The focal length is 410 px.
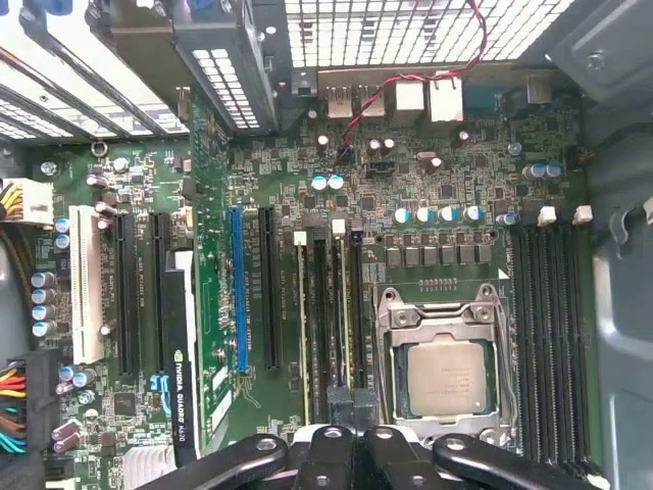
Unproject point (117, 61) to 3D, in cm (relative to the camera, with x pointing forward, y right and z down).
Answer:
(14.8, -7.6, -7.0)

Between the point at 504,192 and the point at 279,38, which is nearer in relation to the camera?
the point at 279,38

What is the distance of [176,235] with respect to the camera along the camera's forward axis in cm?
23.2

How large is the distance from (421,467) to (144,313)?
187mm

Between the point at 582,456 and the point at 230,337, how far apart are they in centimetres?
20.8

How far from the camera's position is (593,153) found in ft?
0.736

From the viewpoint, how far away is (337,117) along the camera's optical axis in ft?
0.721

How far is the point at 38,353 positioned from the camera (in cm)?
21.5

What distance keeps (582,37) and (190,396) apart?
0.219 m

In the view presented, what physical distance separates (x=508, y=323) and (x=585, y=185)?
0.093 metres

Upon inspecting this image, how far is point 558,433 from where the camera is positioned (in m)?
0.229

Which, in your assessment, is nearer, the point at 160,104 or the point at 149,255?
the point at 160,104

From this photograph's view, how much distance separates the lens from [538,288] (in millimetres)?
230

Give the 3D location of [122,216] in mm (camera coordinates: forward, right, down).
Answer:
(221, -111, -19)

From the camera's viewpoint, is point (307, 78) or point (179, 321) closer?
point (179, 321)

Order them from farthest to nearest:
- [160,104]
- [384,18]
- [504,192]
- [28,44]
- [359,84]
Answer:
[504,192] → [359,84] → [160,104] → [384,18] → [28,44]

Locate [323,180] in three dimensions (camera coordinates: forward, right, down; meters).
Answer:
(0.224, 0.000, -0.039)

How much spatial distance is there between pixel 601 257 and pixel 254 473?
229 mm

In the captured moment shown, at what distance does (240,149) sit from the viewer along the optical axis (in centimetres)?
23.4

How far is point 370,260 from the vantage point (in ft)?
0.762

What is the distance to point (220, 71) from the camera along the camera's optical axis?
0.510 ft

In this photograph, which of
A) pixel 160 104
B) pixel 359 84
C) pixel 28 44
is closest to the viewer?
pixel 28 44

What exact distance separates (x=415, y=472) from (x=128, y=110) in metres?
0.192
